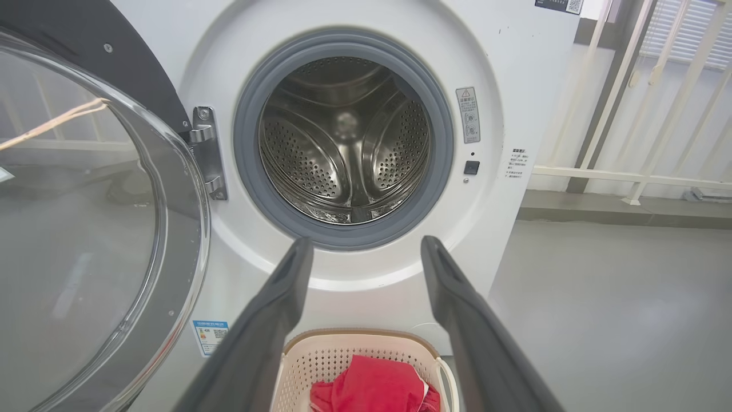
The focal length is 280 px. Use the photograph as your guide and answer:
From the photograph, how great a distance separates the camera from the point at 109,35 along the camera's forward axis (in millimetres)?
225

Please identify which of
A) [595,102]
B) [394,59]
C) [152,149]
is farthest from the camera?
[595,102]

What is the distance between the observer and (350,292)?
1.659 ft

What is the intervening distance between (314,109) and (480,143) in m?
0.422

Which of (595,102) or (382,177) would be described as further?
(595,102)

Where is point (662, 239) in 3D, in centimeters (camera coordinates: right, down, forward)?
(131.0, 17.6, 116.9)

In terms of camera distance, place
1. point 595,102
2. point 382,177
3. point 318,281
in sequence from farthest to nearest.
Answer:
point 595,102, point 382,177, point 318,281

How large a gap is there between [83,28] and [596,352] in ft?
3.488

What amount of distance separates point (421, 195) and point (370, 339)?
286 mm

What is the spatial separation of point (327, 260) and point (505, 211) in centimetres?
31.4

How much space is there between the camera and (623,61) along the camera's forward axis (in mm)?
1164

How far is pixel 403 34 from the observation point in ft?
1.147

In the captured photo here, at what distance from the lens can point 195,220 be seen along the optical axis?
277 millimetres

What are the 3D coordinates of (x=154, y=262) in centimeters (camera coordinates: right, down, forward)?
(-23.1, 6.9, 29.8)

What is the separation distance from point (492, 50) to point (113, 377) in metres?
0.514

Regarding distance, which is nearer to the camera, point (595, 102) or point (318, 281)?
point (318, 281)

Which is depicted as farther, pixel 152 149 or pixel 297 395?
pixel 297 395

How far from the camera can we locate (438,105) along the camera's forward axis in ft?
1.295

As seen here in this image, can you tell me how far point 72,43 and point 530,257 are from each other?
48.67 inches

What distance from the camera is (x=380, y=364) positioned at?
0.478 metres

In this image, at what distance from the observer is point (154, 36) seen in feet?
1.042

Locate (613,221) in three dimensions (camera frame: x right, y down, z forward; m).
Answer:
(1.219, 0.109, 1.331)

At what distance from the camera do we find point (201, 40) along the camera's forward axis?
32.3cm
